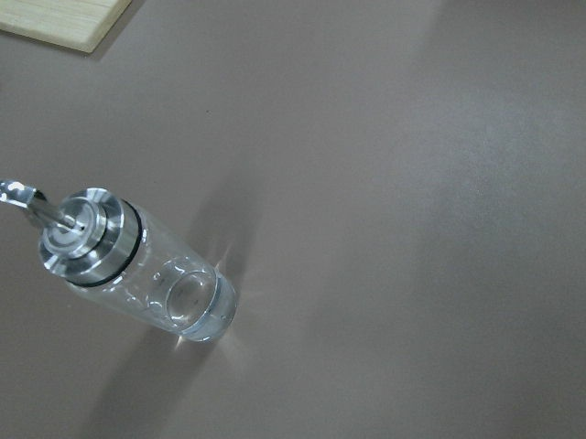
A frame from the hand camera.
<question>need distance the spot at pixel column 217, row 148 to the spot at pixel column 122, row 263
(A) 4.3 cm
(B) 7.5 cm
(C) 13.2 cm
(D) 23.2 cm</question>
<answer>D</answer>
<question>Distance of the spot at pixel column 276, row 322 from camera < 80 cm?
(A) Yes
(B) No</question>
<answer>A</answer>
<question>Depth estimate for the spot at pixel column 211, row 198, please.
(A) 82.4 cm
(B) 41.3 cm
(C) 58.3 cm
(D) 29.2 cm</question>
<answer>B</answer>
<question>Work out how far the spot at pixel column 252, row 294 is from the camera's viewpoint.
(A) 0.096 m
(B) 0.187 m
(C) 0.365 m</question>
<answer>C</answer>
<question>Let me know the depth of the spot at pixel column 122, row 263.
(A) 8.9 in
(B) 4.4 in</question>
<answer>A</answer>
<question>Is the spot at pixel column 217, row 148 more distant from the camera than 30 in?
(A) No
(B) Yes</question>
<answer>A</answer>
